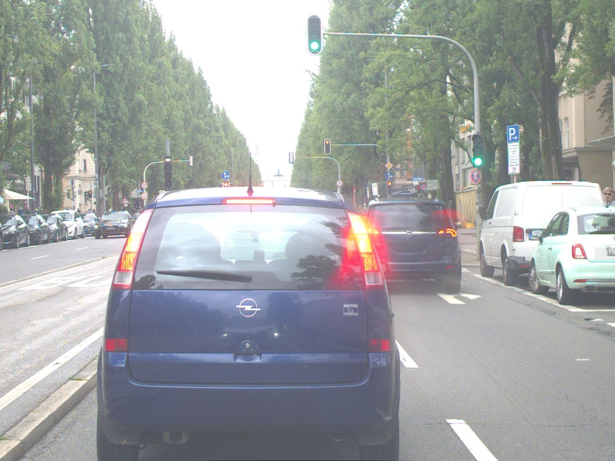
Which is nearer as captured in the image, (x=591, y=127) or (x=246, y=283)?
(x=246, y=283)

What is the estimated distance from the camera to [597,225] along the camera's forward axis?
66.3 feet

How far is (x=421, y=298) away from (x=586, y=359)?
326 inches

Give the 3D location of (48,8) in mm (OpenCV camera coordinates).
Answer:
(-15585, -13263, 78934)

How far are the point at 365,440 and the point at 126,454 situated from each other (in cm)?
138

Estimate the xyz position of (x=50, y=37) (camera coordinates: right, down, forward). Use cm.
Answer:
(-1498, -1118, 7641)

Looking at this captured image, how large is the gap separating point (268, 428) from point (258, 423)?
0.19ft

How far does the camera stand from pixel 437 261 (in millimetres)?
22080

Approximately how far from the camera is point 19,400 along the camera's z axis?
9.55 meters

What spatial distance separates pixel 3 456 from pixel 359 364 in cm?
222

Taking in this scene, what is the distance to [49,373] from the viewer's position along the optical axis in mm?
10940

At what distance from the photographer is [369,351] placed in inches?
269

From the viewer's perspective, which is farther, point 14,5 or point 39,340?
point 14,5

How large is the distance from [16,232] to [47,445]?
149 feet

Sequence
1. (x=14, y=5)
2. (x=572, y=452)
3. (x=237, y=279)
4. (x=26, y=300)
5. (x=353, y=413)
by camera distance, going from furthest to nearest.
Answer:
(x=14, y=5) > (x=26, y=300) > (x=572, y=452) > (x=237, y=279) > (x=353, y=413)

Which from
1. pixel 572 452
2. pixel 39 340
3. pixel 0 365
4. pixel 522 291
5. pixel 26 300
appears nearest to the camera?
pixel 572 452

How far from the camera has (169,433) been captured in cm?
683

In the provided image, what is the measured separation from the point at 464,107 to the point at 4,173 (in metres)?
28.0

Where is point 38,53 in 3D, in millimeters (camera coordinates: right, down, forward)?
(-15740, -10291, 76806)

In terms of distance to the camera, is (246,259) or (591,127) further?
(591,127)

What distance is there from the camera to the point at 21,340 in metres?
13.8

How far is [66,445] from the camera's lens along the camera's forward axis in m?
8.35

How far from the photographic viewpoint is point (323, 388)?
6900mm
